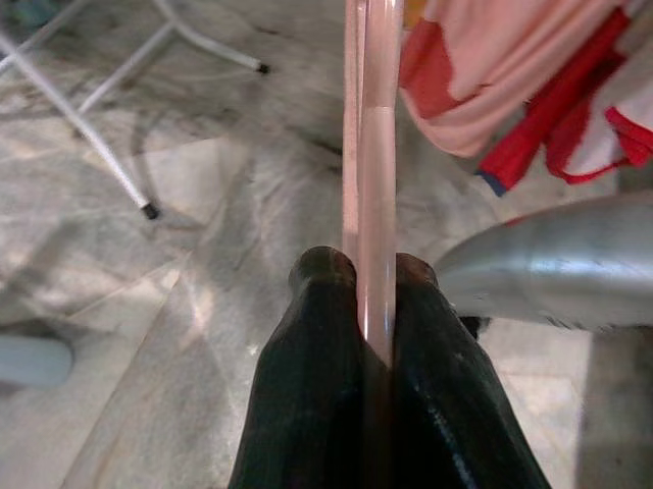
- Check whether the distance from the camera to the spot at pixel 18,87 is below 2000 millimetres. Yes or no?
- yes
- From where this photo was taken, how far away is the spot at pixel 43,428, in millimetres? No need to be exact. Write numbers in words.
- seven hundred five millimetres
- Depth of the spot at pixel 490,96 from the viewer, in millimetres? No need to be exact. Write numbers in words.
- six hundred fifty millimetres
- How far off is the spot at pixel 140,374 from whoever took this picture, in millimetres? No need to be exact. Write numbers in words.
- seven hundred fifty millimetres
- Distance, the spot at pixel 490,96 to the spot at pixel 140,374, in millimetres? No need to be exact. Write numbers in words.
- seven hundred sixty-eight millimetres
- Let me know the depth of the spot at pixel 498,213. Answer in millimetres. No need to be exact. Write numbers in words.
- nine hundred seventy-four millimetres
